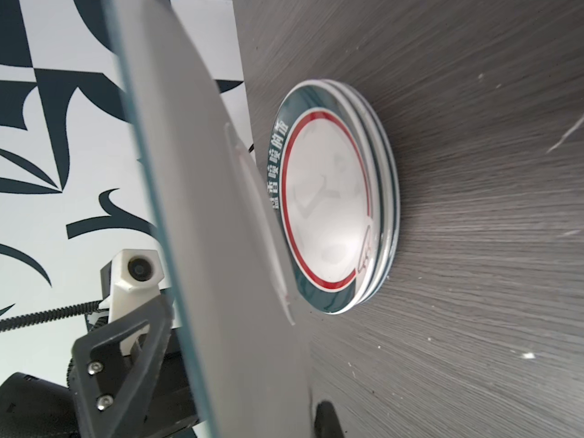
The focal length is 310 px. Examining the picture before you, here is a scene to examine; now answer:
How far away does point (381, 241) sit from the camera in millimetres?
225

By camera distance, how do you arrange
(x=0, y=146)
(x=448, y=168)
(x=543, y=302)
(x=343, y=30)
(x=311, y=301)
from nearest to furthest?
(x=543, y=302), (x=448, y=168), (x=343, y=30), (x=311, y=301), (x=0, y=146)

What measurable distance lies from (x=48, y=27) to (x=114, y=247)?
313 millimetres

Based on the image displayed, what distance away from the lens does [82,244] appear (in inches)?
19.36

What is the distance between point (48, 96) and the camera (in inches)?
19.04

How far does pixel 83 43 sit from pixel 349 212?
0.504 meters

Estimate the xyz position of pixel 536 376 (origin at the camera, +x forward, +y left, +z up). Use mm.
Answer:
(163, -142, -85)

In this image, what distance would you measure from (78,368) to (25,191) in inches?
16.15

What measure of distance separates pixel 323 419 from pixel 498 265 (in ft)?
0.512

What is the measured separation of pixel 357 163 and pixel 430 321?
0.428 ft

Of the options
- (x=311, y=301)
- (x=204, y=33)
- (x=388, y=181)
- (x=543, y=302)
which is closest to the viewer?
(x=543, y=302)

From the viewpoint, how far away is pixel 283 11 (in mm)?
390

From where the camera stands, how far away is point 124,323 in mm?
178

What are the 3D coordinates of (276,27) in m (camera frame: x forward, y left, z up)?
(0.412, 0.018, 0.228)

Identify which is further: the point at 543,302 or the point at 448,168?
the point at 448,168

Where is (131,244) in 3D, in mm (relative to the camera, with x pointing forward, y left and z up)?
(519, 263, -41)

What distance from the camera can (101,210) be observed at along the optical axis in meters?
0.505

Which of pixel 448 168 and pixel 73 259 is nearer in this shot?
pixel 448 168

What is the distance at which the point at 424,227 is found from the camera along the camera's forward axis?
0.227 m

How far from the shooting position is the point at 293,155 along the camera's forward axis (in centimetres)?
33.4

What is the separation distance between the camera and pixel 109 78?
0.519m

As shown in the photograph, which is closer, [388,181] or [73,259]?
[388,181]

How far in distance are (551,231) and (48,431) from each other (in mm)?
317
